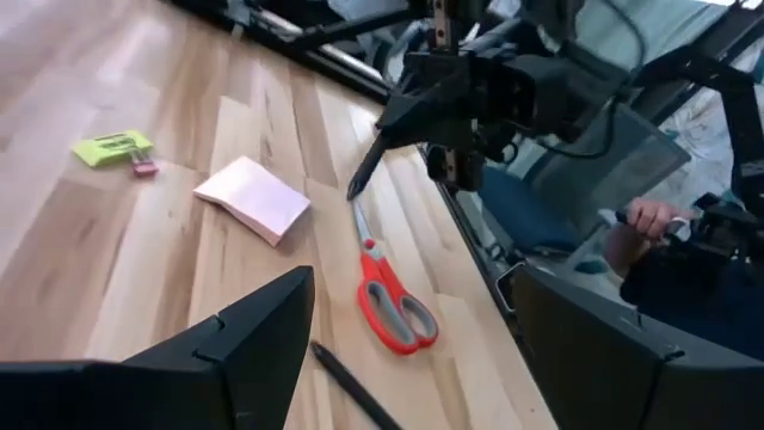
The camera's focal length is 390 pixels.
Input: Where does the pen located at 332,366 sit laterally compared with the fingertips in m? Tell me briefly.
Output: Probably 0.05 m to the left.
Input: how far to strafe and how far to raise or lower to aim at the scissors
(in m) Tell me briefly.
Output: 0.01 m to the left and 0.12 m down, roughly.
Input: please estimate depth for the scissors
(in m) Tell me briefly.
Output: 0.32 m from the camera.
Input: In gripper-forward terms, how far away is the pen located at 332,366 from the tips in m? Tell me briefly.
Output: That'd be 0.11 m.
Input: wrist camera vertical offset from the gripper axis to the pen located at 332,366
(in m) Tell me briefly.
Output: About 0.13 m down.
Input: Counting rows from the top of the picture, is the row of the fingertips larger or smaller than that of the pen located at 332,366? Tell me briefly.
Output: The row number is smaller for the fingertips.
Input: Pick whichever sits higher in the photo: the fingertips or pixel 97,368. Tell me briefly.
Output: In the photo, the fingertips appear higher than pixel 97,368.
